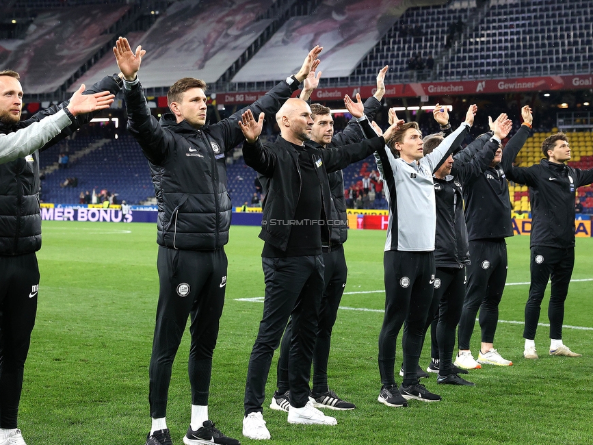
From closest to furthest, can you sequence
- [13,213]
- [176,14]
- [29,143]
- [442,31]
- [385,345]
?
[29,143] < [13,213] < [385,345] < [442,31] < [176,14]

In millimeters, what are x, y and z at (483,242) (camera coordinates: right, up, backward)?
(1874, -195, -7109)

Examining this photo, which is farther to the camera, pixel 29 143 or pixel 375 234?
pixel 375 234

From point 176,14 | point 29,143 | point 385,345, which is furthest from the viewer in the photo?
point 176,14

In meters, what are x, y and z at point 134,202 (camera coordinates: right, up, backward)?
(-9.02, 1.09, -39.84)

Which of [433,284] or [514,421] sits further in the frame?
[433,284]

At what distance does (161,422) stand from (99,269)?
11278 mm

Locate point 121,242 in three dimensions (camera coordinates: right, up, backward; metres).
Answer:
(-5.54, -0.62, -22.67)

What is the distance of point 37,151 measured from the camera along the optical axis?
4.24m

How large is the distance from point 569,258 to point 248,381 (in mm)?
4226

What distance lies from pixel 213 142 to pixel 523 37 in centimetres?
3125

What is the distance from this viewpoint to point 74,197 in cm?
4142

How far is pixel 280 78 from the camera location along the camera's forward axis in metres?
35.9

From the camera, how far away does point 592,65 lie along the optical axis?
2995cm

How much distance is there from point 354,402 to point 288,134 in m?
2.13

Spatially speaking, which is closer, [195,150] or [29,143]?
[29,143]

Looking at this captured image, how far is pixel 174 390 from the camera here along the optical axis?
5.75m

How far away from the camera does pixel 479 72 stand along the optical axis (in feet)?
107

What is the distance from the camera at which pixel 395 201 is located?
18.6ft

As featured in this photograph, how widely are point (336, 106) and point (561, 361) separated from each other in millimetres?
31797

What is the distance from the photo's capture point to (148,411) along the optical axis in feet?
17.0

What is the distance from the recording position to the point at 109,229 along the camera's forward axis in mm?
29901

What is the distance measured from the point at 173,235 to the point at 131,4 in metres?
45.0
